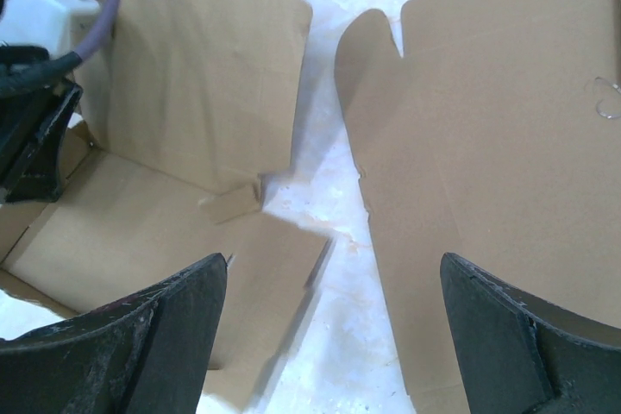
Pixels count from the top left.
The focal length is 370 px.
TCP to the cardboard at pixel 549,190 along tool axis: 9.3 cm
